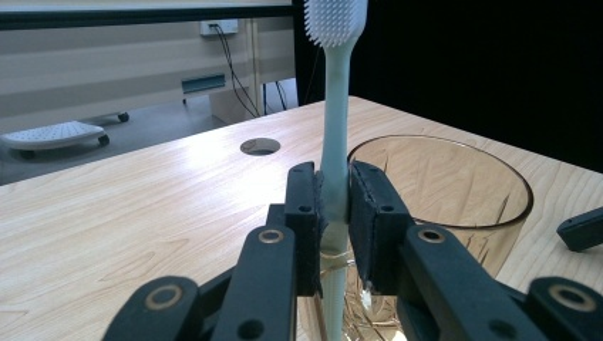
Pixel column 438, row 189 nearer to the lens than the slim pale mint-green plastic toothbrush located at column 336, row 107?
no

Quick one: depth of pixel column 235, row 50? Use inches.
roughly 57.7 inches

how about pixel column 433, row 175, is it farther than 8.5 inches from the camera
no

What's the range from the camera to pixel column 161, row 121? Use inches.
roughly 77.3 inches

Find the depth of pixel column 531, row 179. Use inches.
roughly 12.7 inches

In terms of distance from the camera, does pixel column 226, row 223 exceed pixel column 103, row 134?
no

